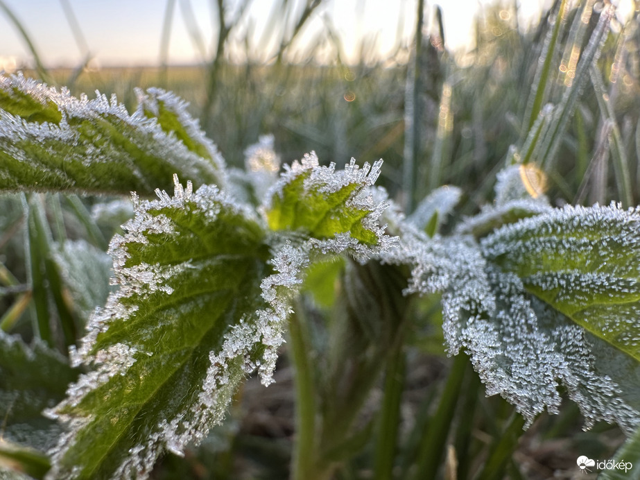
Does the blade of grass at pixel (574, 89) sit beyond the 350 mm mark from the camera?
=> no
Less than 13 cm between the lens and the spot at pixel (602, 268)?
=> no
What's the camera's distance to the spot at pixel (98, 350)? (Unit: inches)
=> 6.2 in
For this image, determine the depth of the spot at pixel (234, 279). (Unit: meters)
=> 0.182 m
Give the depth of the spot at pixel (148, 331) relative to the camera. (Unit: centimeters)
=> 16.3 cm
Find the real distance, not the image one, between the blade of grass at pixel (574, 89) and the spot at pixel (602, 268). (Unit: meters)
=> 0.060 m
